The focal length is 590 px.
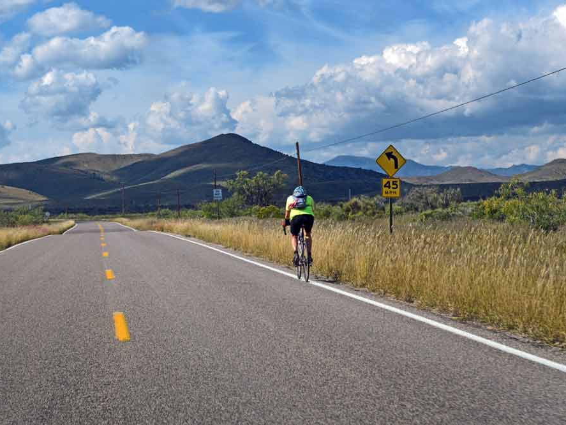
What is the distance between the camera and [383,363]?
17.8 feet

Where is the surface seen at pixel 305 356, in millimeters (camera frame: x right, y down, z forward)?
(215, 1391, 5698)

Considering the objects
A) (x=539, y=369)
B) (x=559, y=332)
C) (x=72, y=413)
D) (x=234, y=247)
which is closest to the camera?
(x=72, y=413)

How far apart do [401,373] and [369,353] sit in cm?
73

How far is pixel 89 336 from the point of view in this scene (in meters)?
6.82

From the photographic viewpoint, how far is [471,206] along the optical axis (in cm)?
4719

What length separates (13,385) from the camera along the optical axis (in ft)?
16.2

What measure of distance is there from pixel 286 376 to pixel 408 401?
3.68ft

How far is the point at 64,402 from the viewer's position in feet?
14.7

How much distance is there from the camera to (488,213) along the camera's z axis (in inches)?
1274

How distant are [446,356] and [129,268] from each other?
10.4 metres

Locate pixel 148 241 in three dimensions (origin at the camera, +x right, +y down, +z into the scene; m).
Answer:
(-6.43, 1.37, 28.11)

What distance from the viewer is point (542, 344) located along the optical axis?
6.32 m

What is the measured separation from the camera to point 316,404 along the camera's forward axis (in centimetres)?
434

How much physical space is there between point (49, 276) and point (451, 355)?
33.4 ft

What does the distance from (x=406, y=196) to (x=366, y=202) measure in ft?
43.4

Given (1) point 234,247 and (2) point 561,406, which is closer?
(2) point 561,406

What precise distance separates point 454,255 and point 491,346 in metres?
4.75

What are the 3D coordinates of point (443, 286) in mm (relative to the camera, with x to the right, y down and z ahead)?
(2391, 1101, 8812)

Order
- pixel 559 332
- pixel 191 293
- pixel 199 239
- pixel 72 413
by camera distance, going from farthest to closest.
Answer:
1. pixel 199 239
2. pixel 191 293
3. pixel 559 332
4. pixel 72 413

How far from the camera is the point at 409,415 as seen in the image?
13.5 feet

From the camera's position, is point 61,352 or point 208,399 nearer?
point 208,399

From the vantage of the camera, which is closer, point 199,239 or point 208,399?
point 208,399
